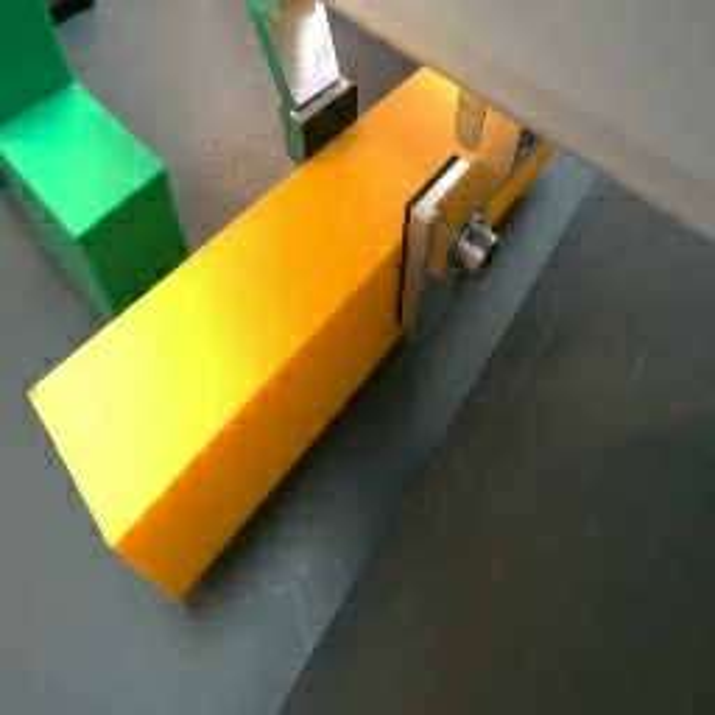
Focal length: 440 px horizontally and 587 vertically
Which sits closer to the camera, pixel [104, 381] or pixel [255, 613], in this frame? pixel [104, 381]
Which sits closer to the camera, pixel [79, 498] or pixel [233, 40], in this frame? pixel [79, 498]
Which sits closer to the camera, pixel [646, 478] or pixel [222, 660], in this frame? pixel [646, 478]
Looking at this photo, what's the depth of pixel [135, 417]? 0.092 m
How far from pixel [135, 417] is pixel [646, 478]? 0.103 m
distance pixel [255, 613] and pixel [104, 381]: 0.062 m
